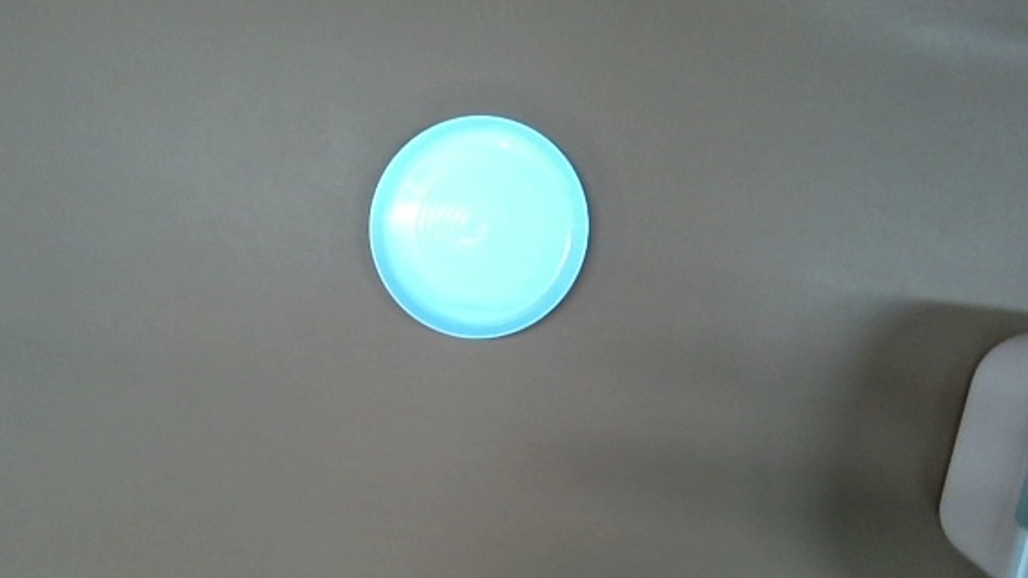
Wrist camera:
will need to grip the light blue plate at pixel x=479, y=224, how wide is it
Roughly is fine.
18 cm
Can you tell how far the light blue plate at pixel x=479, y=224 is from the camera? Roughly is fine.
60 cm
